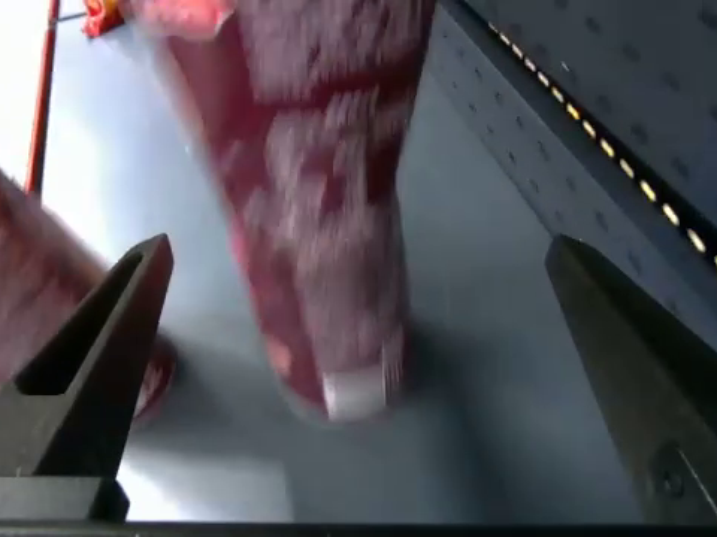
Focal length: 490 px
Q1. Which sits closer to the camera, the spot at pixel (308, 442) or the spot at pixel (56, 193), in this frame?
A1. The spot at pixel (308, 442) is nearer the lens.

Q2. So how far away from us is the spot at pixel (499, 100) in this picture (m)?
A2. Maybe 0.31 m.

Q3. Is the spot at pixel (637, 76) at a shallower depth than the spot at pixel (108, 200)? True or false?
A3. true

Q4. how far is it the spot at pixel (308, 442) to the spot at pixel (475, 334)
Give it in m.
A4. Straight line: 0.10 m.

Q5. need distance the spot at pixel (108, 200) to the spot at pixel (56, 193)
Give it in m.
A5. Close to 0.04 m.

